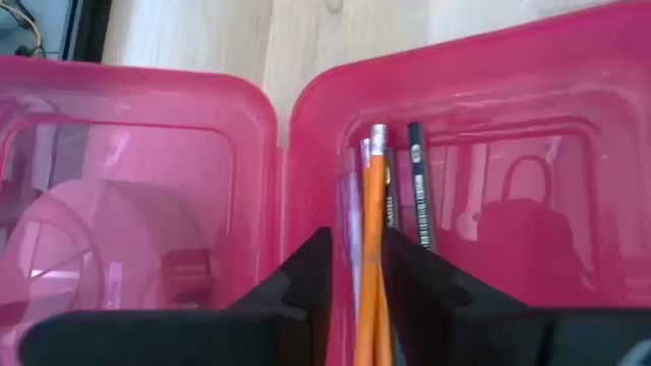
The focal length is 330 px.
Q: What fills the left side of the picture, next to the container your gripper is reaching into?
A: It's another pink, see-through plastic container, and it looks empty.
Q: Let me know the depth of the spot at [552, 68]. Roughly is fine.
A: 12cm, roughly.
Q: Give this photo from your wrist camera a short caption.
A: Pencils in a pink bin
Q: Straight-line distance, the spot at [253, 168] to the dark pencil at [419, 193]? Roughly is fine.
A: Best guess: 7cm.
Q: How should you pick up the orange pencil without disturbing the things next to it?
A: Close your fingers gently across its narrow sides and lift it straight up slowly, so the items beside it aren't dragged along.
